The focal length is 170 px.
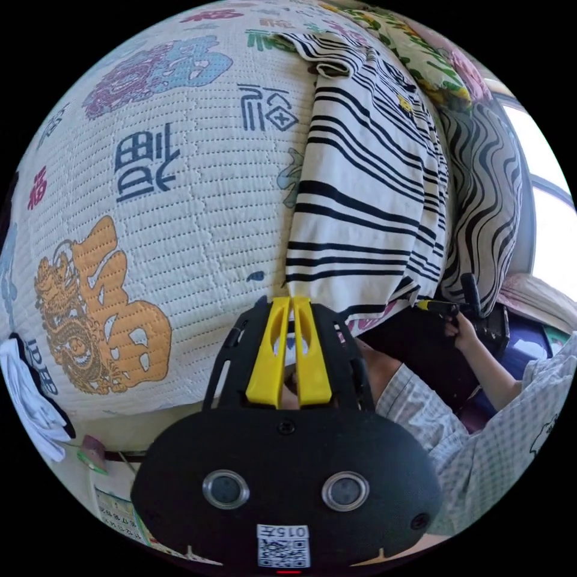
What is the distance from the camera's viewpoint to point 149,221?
100 millimetres

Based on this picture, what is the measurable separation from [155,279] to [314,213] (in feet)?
0.503

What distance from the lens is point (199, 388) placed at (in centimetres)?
16.2

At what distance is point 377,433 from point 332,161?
0.196m

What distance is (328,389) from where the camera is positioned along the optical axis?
0.063 meters

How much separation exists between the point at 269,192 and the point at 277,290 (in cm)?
9.7

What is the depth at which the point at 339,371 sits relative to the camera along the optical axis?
0.070 meters

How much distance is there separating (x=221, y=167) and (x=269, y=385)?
0.531 ft

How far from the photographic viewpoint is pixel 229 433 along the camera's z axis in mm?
43

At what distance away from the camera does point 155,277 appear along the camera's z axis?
0.115 metres

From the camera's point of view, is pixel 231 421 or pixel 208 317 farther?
pixel 208 317

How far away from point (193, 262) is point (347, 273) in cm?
16.8

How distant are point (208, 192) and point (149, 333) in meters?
0.136

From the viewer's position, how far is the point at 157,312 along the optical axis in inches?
4.81

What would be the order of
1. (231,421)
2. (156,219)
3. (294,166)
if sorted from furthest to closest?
1. (294,166)
2. (156,219)
3. (231,421)

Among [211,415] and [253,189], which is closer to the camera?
[211,415]

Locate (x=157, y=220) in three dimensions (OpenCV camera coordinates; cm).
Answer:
(-10.9, -6.0, 10.3)

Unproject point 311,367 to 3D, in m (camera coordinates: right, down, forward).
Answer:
(0.009, 0.033, 0.073)

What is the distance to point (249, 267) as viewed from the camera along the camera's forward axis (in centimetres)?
15.2

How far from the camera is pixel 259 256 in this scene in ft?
0.503

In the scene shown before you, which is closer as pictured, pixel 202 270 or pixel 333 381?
pixel 333 381

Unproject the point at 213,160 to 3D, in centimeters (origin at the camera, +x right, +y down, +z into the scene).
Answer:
(-6.7, -11.3, 10.6)

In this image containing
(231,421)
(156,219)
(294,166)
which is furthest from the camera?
(294,166)
